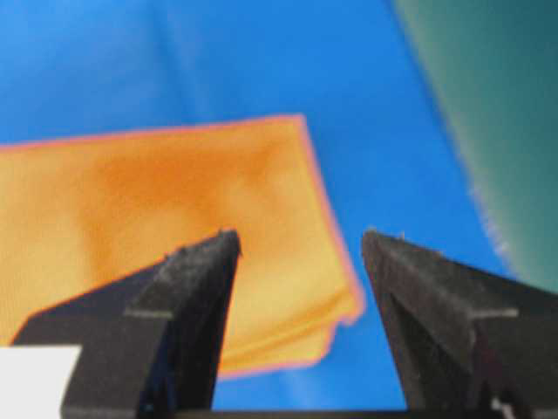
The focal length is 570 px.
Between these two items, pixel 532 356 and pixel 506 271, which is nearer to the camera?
pixel 532 356

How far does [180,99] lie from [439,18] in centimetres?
21.8

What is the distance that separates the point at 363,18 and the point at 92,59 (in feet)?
0.64

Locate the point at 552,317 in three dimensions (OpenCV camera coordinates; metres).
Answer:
(0.042, 0.015, 0.087)

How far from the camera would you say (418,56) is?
1.368ft

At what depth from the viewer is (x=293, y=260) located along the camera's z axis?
32.6 centimetres

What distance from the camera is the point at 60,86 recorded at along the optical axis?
343 millimetres

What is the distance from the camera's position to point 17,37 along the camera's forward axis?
1.144 ft

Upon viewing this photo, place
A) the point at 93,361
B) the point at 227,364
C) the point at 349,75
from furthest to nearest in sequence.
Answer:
the point at 349,75 → the point at 227,364 → the point at 93,361

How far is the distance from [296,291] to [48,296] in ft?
0.43

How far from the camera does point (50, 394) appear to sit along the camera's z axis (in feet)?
0.23

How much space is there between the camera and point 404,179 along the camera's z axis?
1.219 ft

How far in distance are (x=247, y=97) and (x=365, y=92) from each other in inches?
3.33

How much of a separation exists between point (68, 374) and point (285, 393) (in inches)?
9.68

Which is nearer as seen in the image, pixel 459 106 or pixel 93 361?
pixel 93 361

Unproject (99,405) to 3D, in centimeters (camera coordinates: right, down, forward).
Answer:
(-2.1, 2.2, 6.7)

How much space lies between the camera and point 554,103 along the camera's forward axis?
0.43 meters

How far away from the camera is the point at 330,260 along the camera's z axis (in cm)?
33.2

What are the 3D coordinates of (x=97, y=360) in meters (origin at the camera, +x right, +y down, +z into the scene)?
(-0.024, 0.019, 0.076)

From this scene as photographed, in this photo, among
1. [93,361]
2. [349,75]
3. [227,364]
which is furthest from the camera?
[349,75]

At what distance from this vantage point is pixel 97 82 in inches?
13.77

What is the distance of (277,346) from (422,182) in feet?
0.49

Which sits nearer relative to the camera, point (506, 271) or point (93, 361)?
point (93, 361)
